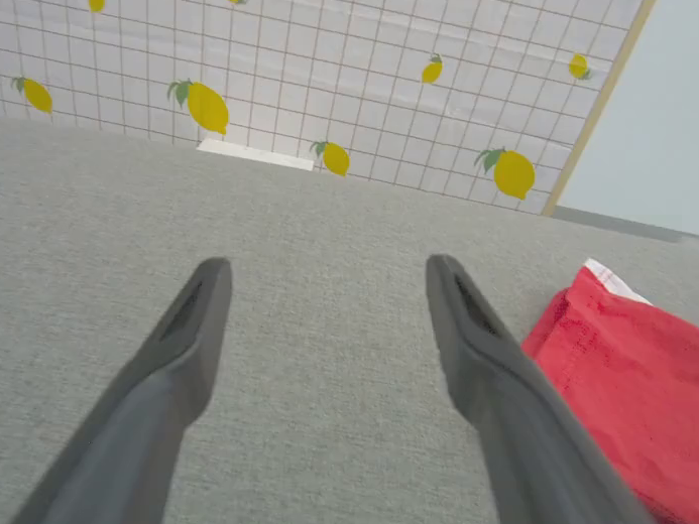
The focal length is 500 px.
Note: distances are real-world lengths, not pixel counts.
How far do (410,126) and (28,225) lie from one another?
645mm

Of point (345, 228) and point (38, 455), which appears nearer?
point (38, 455)

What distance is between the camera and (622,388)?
272mm

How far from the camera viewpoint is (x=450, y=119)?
79.8 centimetres

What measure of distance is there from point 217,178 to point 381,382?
20.1cm

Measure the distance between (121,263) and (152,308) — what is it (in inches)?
1.54

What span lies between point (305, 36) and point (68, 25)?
1.248ft

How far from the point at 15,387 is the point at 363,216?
0.780ft

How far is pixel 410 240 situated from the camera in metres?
0.345

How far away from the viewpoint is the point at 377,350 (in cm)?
25.3

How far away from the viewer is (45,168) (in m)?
0.317

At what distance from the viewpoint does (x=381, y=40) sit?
73.6cm

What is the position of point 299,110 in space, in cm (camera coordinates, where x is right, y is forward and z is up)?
(-8.4, 80.2, 25.1)

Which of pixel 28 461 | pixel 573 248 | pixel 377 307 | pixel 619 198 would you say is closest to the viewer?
pixel 28 461

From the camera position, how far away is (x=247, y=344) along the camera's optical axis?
9.23 inches

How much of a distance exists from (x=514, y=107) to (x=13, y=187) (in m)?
0.704

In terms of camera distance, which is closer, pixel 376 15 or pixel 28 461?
pixel 28 461

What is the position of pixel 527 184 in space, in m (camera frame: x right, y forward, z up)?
(0.296, 0.852, 0.131)

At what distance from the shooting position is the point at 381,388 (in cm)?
23.4

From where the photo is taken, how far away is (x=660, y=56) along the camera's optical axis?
0.888m

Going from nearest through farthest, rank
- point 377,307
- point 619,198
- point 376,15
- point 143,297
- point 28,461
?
1. point 28,461
2. point 143,297
3. point 377,307
4. point 376,15
5. point 619,198

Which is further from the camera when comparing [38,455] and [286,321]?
[286,321]

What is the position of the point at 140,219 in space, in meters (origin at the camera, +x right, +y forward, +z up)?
(-0.127, 0.292, 0.026)
